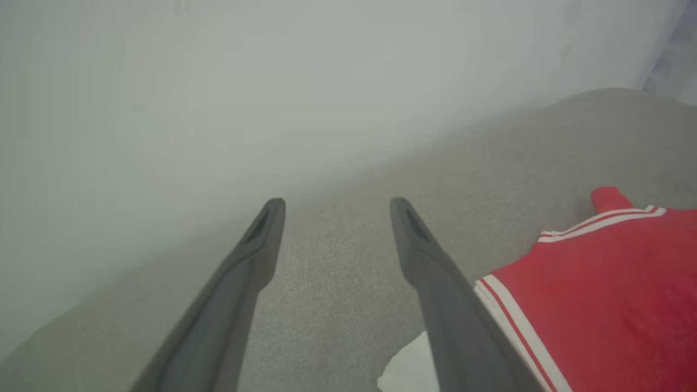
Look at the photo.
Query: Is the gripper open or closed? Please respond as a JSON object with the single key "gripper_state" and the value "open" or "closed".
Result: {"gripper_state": "open"}
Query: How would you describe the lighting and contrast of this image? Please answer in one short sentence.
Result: The lighting is dim and diffuse, and the image appears hazy with low contrast.
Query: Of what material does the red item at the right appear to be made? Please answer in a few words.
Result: Fabric.
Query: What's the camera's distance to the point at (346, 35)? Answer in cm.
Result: 39.7 cm.
